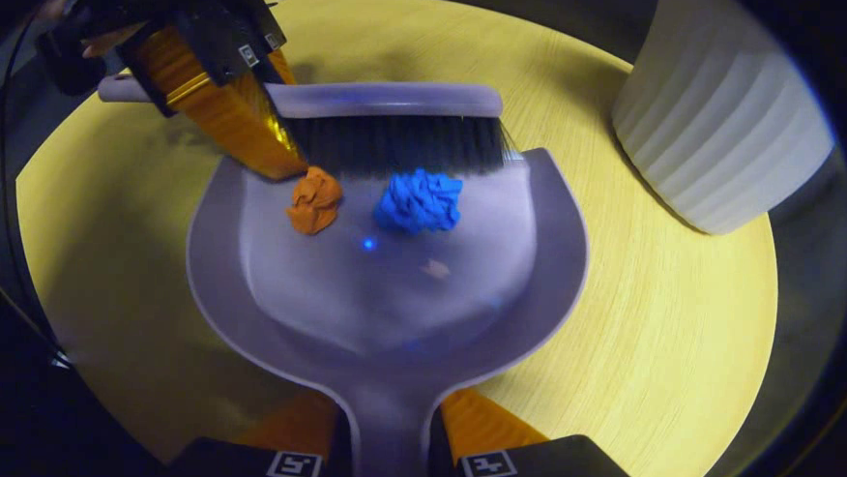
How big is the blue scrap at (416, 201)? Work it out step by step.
Actual size ~ 4.1 cm
Edges: (383, 194), (458, 211)
Size in pixels = sqrt((458 - 383)**2 + (211 - 194)**2) = 77 px
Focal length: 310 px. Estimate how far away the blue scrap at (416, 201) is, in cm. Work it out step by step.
Depth = focal length * actual size / size in pixels = 310 * 4.1 / 77 = 16.5 cm
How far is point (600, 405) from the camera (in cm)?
12.1
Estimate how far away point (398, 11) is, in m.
0.31
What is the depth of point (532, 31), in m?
0.29
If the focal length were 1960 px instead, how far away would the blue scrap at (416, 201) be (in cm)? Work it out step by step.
Depth = focal length * actual size / size in pixels = 1960 * 4.1 / 77 = 104.4 cm
